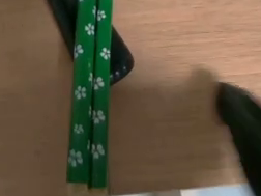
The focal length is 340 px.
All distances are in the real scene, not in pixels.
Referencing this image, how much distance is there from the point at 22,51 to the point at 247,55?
0.100 meters

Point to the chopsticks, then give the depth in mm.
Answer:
[92,68], 140 mm

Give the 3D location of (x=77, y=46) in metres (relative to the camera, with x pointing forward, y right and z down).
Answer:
(0.140, -0.022, -0.022)

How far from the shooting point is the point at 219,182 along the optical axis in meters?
0.152

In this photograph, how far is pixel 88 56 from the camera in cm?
13.9

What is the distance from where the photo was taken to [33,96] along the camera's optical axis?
0.468 feet

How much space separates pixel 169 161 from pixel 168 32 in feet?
0.185

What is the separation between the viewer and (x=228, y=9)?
0.164 meters

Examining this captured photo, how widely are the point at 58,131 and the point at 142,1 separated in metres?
0.070

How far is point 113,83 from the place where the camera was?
0.146 meters

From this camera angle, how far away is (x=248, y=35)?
6.44 inches

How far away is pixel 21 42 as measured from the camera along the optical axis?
146 millimetres

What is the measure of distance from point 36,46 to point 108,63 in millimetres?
34

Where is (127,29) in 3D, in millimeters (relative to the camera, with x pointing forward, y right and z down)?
(154, -2, -31)

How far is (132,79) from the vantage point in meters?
0.151
